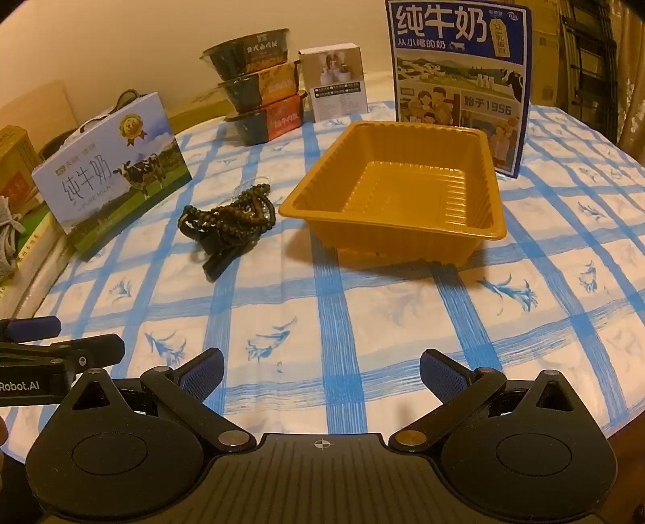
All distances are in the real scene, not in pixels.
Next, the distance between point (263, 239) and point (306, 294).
11.5 centimetres
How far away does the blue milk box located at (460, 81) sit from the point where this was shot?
34.3 centimetres
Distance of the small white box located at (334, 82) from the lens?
58.3 centimetres
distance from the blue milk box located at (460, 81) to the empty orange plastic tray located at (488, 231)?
29.2 centimetres
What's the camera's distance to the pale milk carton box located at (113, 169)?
40.8 centimetres
